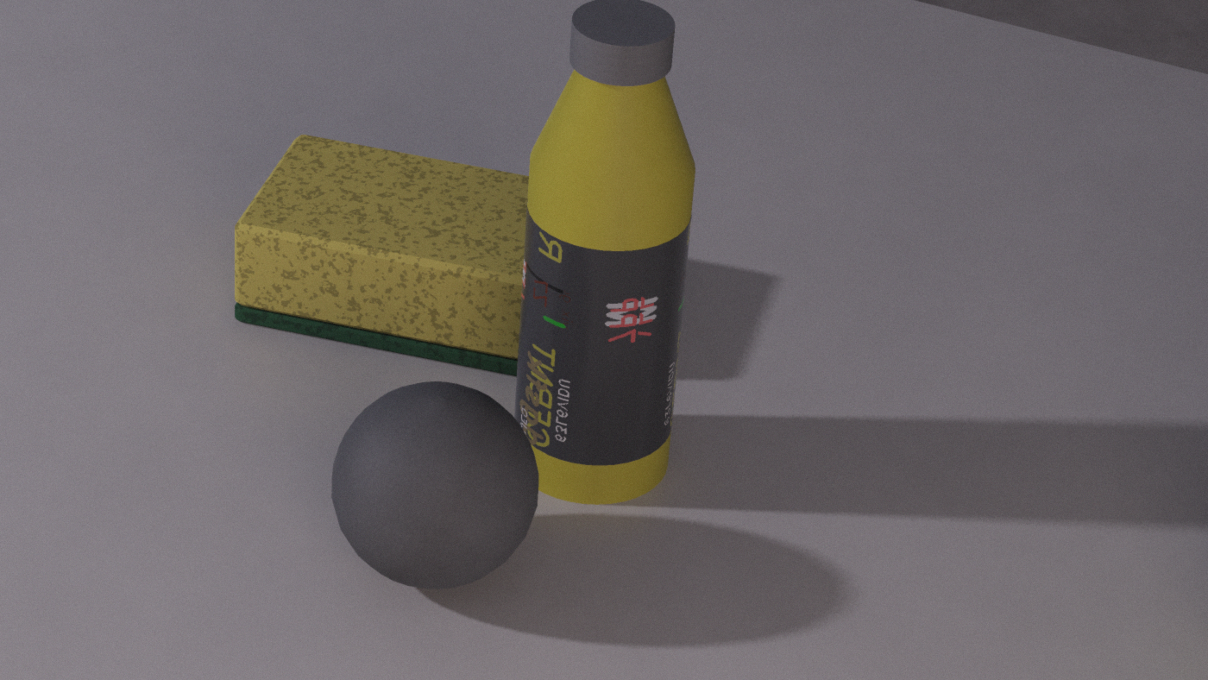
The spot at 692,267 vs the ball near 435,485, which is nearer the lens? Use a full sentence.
In this photo, of the spot at 692,267 and the ball near 435,485, the one closer to the camera is the ball near 435,485.
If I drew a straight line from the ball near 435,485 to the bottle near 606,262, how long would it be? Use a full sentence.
The actual distance between the ball near 435,485 and the bottle near 606,262 is close to 86 millimeters.
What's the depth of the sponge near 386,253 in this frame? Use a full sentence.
The z-distance from the camera to the sponge near 386,253 is 1015 millimeters.
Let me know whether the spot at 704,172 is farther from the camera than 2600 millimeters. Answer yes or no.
no
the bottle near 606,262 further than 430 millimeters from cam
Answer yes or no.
yes
